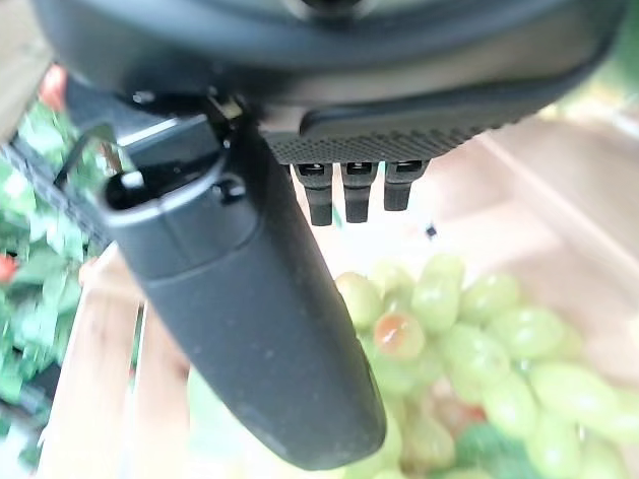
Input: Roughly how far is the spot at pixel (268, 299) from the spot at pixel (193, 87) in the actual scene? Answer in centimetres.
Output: About 4.0 cm apart.
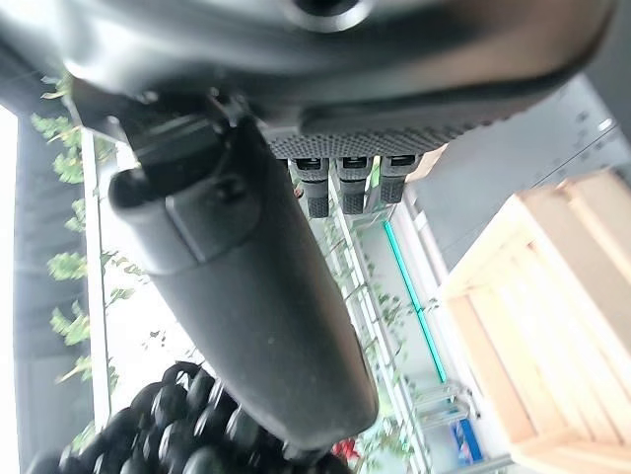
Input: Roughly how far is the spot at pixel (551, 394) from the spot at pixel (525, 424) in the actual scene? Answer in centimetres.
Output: About 8.1 cm apart.
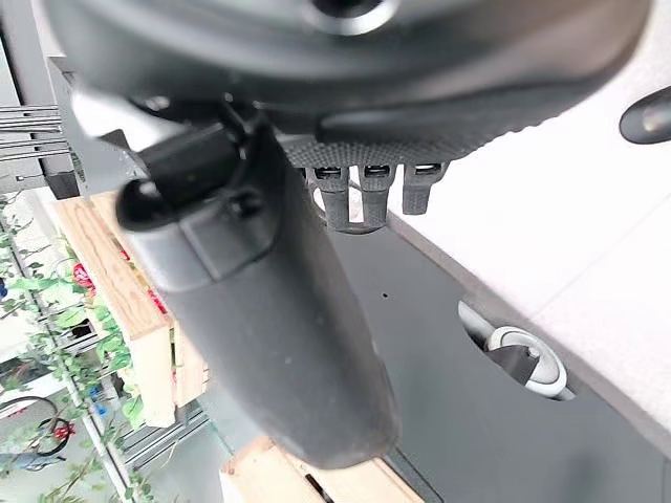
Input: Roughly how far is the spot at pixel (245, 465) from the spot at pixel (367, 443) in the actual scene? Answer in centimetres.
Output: About 35.3 cm apart.
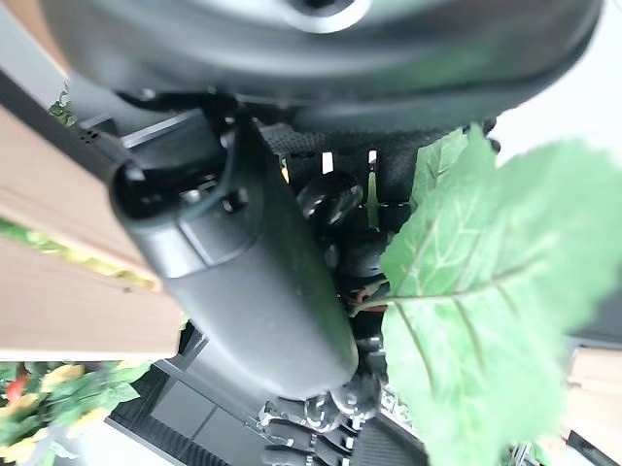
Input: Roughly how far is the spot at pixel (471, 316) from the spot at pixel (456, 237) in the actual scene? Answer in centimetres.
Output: About 2.2 cm apart.
